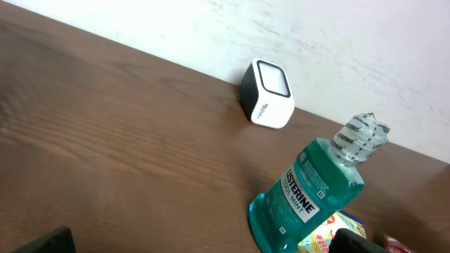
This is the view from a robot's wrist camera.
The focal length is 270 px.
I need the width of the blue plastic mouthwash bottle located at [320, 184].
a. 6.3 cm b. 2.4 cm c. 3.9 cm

a.

